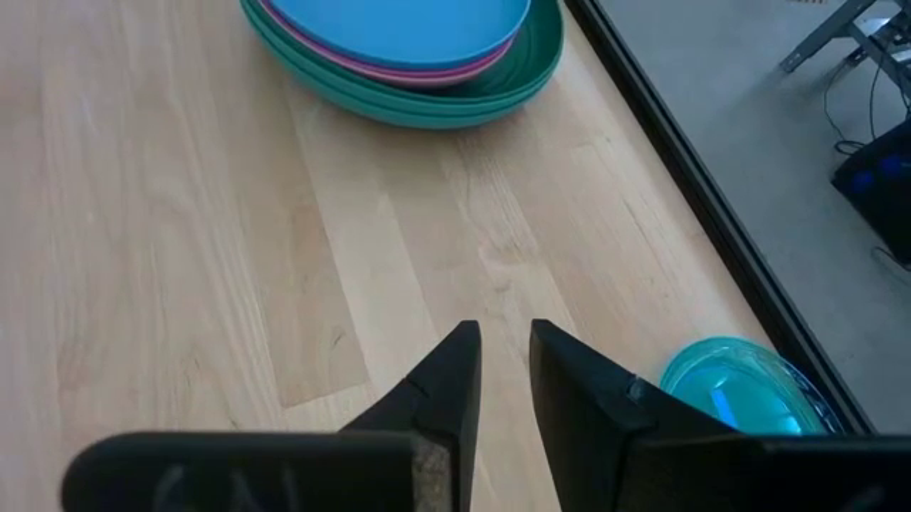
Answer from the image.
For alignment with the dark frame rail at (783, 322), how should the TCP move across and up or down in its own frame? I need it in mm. right by 236 / down by 111
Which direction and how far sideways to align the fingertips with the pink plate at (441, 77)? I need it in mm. left by 21
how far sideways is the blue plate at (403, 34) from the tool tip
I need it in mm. left by 49
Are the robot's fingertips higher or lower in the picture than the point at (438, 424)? higher
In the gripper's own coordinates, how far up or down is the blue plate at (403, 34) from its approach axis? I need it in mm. up by 89
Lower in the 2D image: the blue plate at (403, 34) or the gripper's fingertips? the gripper's fingertips
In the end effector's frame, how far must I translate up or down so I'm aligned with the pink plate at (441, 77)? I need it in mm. up by 61
